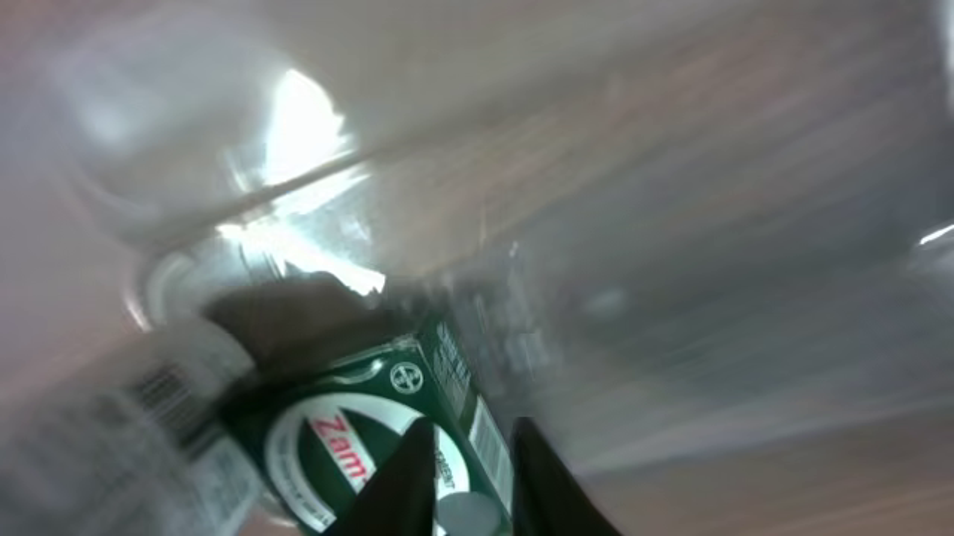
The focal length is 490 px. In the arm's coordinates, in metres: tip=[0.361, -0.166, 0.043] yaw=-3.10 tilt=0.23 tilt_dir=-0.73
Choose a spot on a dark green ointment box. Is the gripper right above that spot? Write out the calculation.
Dark green ointment box: at (319, 425)
Going straight down, the gripper lands at: (503, 334)
Error right in the picture ≈ -0.045 m
Error up in the picture ≈ -0.016 m
Picture right, in the arm's axes = (cos(yaw), sin(yaw)) = (cos(-3.10), sin(-3.10)) = (-0.999, -0.042)
Picture up, in the arm's axes = (-sin(yaw), cos(yaw)) = (0.042, -0.999)
Move = error right × picture right + error up × picture up = -0.045 × (-0.999, -0.042) + (-0.016) × (0.042, -0.999) = (0.044, 0.018) m
New position = tip + move = (0.361, -0.166) + (0.044, 0.018) = (0.405, -0.148) m
Length of the move = √(0.044² + 0.018²) = 0.048 m
Lined up (within 0.02 m)? 0.048 ≥ 0.02, so no
